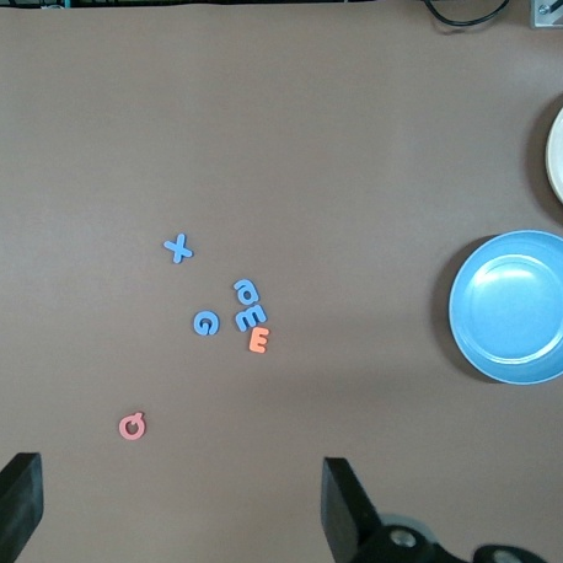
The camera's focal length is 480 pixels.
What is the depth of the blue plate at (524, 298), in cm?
61.5
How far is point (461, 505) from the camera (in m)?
0.638
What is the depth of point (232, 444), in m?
0.632
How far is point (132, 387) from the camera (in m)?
0.628
